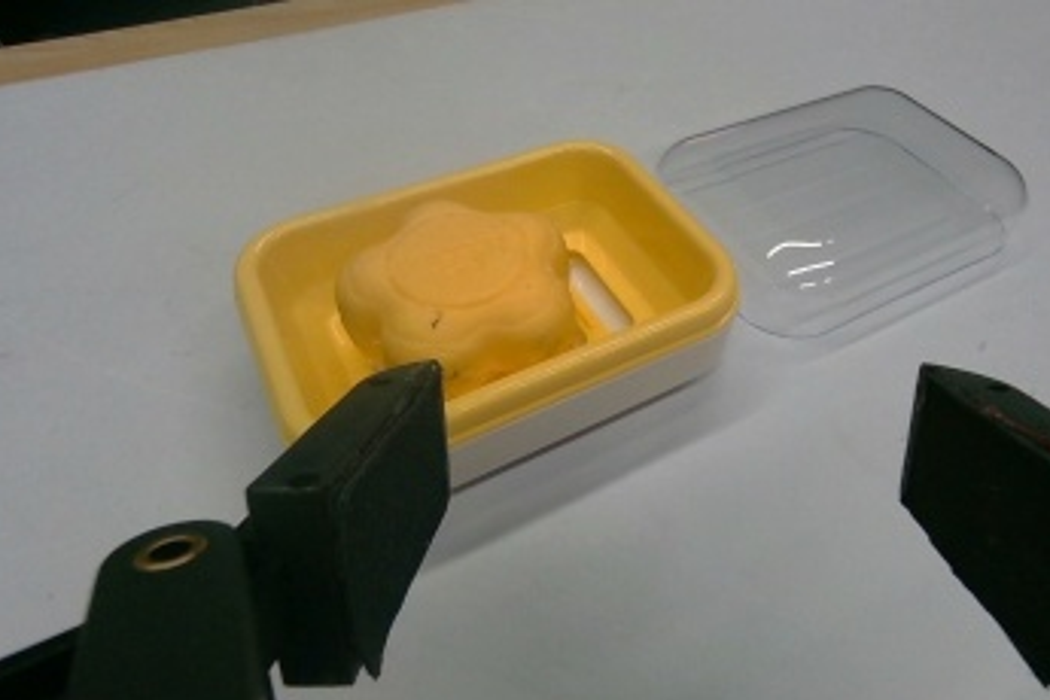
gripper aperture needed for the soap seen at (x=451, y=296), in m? 0.062 m
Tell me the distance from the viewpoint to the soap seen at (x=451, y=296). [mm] 165 mm
